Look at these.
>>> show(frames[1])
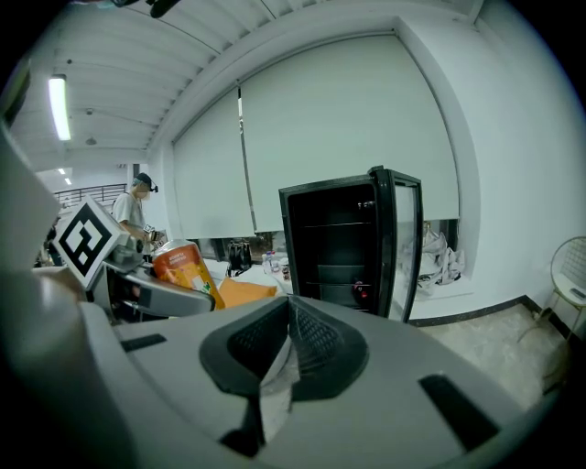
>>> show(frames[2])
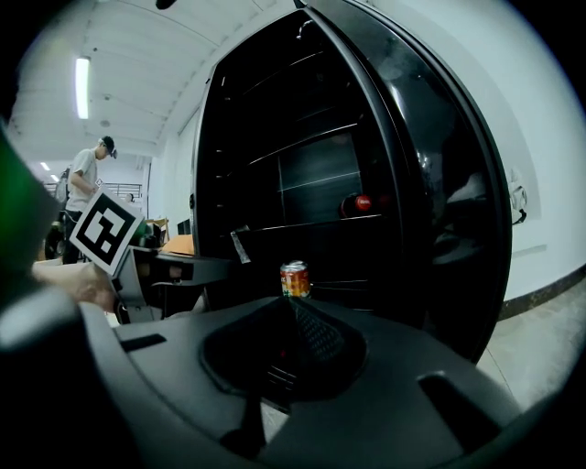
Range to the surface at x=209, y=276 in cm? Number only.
12.5

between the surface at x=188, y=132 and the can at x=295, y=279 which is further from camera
surface at x=188, y=132

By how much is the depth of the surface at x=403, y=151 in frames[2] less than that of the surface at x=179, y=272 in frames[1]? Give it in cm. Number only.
3.9

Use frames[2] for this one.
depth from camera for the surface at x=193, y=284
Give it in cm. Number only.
11.7

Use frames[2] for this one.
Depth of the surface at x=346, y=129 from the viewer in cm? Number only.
17.6

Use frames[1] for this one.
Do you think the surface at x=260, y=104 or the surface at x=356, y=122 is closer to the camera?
surface at x=356, y=122

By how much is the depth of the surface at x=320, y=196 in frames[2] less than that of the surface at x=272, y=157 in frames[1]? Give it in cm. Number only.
68.7

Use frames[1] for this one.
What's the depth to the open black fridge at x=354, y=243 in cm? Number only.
73.6

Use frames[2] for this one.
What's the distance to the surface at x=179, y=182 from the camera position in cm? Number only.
176.2

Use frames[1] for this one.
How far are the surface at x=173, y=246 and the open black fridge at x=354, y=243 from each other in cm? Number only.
77.4

